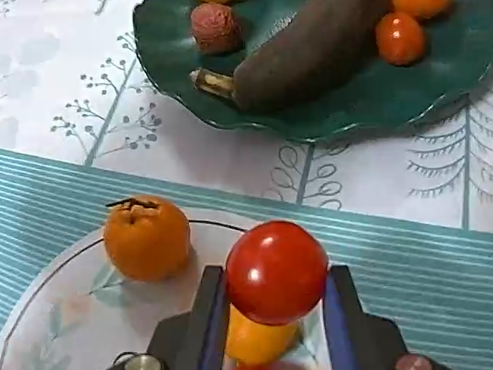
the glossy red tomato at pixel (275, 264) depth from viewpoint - 0.11 m
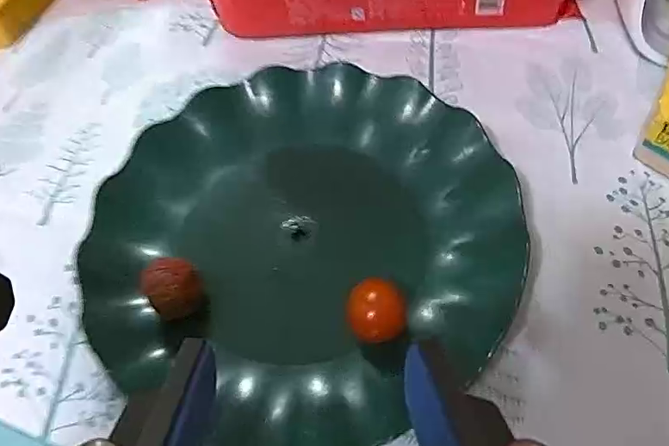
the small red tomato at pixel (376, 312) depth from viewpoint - 0.23 m
